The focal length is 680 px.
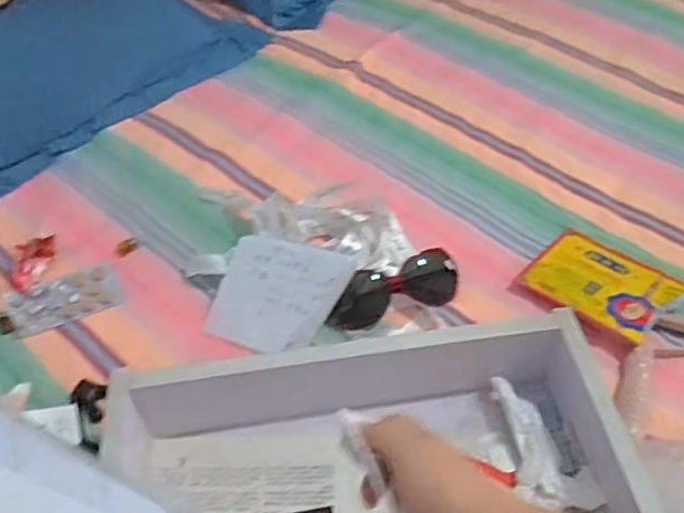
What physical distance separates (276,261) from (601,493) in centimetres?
36.1

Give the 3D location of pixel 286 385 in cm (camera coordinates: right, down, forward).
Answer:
(-5.4, 12.6, 67.0)

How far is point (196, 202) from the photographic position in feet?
2.585

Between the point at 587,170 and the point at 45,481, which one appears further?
the point at 587,170

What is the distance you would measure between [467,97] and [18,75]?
57.4 cm

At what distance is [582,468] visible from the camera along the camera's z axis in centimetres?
52.9

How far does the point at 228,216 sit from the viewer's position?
0.771m

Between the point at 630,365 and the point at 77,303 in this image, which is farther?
the point at 77,303

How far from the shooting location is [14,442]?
361 mm

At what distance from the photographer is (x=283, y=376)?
673mm

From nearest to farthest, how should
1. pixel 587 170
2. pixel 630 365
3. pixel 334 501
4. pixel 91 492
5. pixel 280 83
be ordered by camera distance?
1. pixel 91 492
2. pixel 334 501
3. pixel 630 365
4. pixel 587 170
5. pixel 280 83

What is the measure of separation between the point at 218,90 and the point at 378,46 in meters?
0.239

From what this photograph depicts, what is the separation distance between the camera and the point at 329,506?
0.543m

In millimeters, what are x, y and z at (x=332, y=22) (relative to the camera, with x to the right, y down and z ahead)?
(-15, -360, 1052)

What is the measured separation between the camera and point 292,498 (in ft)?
1.808

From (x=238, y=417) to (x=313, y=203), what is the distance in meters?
0.237

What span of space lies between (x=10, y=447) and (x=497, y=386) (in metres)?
0.379

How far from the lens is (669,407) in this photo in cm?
59.1

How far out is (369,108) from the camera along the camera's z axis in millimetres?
890

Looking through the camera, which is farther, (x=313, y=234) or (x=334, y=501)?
(x=313, y=234)

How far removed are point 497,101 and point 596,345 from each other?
0.405 m

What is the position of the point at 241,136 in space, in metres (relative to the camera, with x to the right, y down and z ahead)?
(-0.127, -0.151, 0.866)

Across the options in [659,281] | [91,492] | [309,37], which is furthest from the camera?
[309,37]
